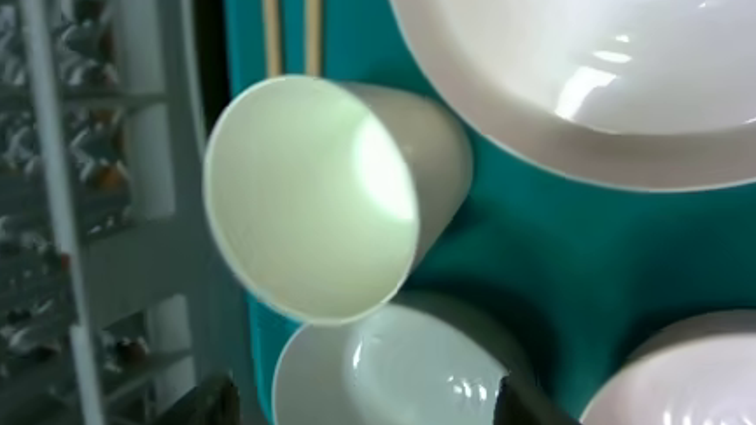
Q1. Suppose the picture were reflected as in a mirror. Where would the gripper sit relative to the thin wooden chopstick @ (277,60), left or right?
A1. left

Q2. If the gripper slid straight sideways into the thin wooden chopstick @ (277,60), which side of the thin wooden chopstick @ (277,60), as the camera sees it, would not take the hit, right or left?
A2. left

